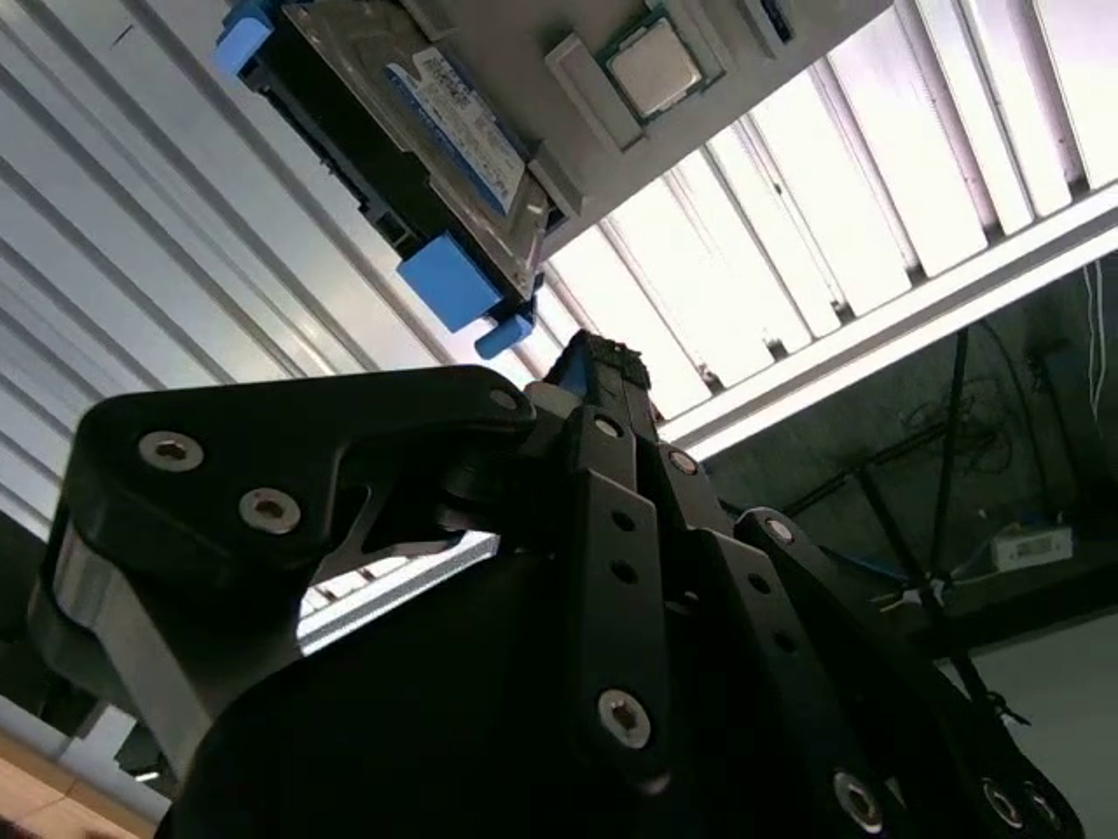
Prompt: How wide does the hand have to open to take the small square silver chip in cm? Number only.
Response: 3.1

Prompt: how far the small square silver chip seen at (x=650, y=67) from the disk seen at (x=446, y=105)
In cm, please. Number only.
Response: 10.6

